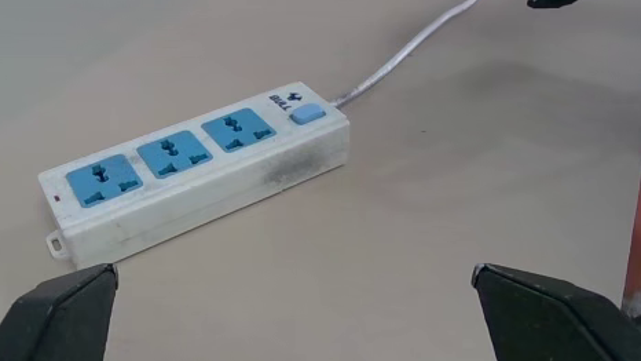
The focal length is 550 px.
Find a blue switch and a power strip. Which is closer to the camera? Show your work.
Blue switch: at (307, 113), depth ≈ 31.6 cm
Power strip: at (124, 199), depth ≈ 27.8 cm
Compare the depths: 27.8 < 31.6
Answer: power strip
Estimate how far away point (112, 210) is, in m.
0.275
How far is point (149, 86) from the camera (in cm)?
40.1
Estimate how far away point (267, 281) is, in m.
0.274
